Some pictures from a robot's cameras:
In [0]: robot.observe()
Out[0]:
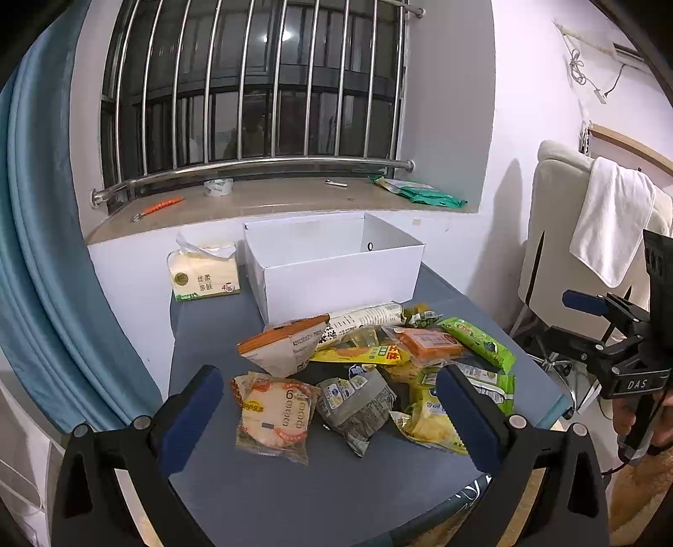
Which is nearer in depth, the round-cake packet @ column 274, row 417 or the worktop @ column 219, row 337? the round-cake packet
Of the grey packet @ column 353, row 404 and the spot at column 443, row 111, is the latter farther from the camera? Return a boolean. true
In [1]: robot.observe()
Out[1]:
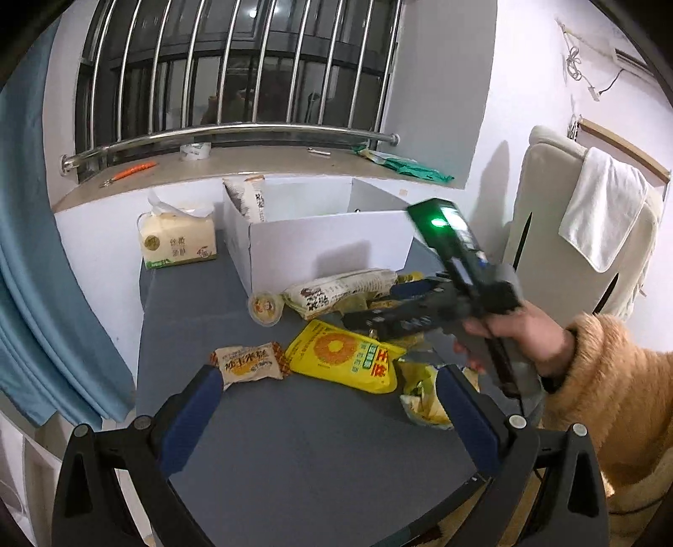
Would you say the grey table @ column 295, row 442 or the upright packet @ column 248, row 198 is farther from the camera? the upright packet
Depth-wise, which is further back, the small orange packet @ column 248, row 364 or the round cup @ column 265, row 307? the round cup
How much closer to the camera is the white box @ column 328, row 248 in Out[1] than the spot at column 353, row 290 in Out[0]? 6.6 cm
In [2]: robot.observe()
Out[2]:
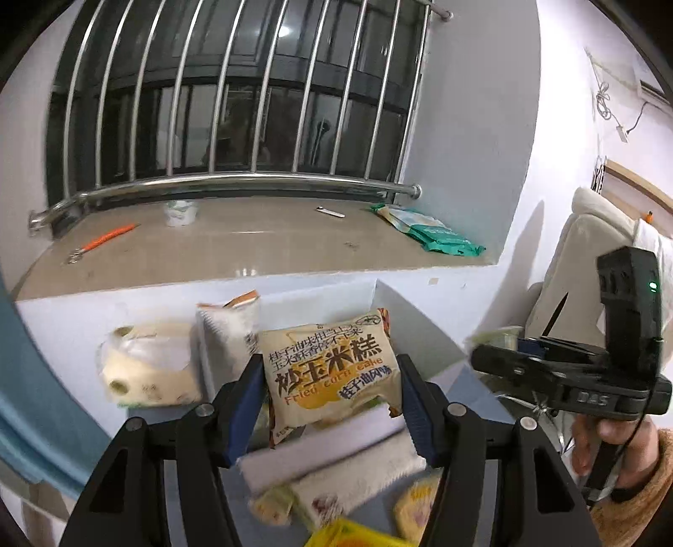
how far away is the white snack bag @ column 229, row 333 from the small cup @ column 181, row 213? around 40.0 cm
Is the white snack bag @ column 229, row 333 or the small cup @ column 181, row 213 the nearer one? the white snack bag
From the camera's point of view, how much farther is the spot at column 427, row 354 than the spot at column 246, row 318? around 5.7 cm
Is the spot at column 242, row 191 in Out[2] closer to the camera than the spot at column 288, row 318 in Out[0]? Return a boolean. false
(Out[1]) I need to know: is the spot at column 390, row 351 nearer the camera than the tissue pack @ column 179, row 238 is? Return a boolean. true
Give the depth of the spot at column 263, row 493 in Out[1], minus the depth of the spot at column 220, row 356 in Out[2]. -10.8 cm
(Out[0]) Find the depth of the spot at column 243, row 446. around 23.6 cm
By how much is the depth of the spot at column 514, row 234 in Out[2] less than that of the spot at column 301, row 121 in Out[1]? 22.8 cm
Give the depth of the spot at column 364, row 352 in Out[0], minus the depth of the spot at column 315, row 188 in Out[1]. -19.3 cm
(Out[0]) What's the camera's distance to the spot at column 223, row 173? around 90.9 cm
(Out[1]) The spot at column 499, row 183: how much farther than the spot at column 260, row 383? around 55.2 cm
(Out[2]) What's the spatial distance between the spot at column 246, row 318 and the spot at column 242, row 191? around 65.2 cm
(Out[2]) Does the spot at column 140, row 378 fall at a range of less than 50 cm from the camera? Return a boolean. true
